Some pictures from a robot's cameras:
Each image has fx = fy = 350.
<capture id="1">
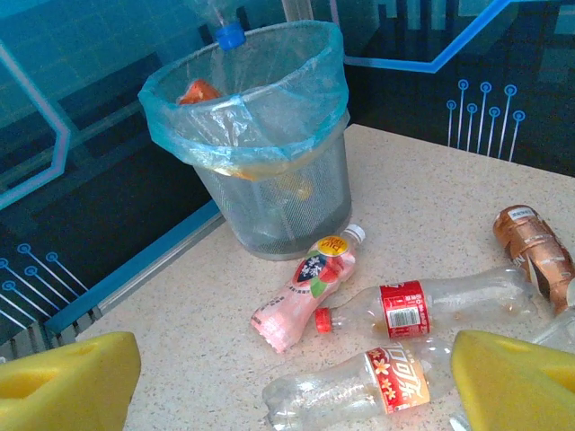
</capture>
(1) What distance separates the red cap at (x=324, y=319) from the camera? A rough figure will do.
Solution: Roughly 42cm
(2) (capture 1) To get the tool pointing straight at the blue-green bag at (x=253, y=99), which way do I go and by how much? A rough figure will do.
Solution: 4cm left, 2cm up
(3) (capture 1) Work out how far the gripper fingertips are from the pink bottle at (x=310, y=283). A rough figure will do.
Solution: Roughly 36cm
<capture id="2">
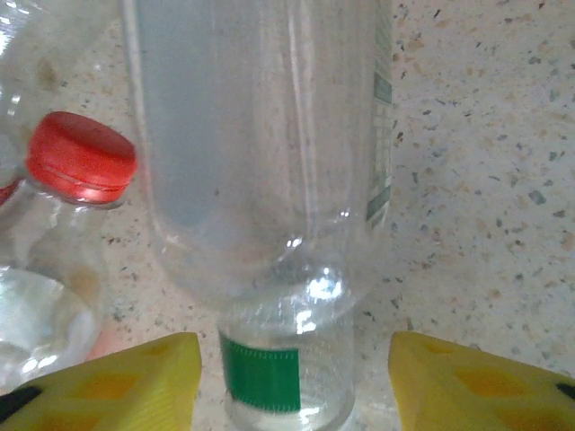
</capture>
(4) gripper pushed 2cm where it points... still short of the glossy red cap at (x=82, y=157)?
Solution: Yep
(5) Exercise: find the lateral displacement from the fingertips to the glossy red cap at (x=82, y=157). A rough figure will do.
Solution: 6cm left
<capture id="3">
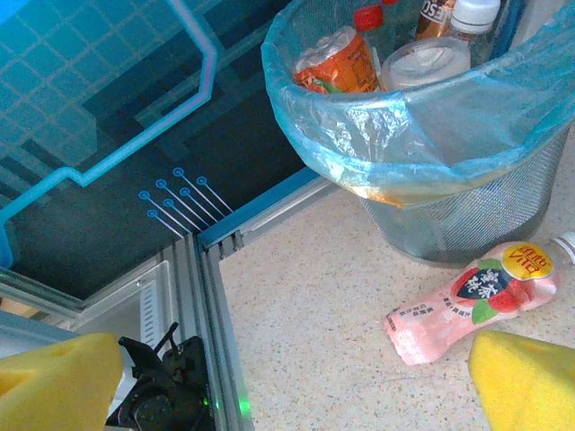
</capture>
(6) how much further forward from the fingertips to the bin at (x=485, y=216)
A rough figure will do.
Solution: Roughly 23cm
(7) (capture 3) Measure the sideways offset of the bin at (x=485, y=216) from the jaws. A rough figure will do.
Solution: 18cm right
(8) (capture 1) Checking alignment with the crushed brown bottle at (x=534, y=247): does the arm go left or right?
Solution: Right
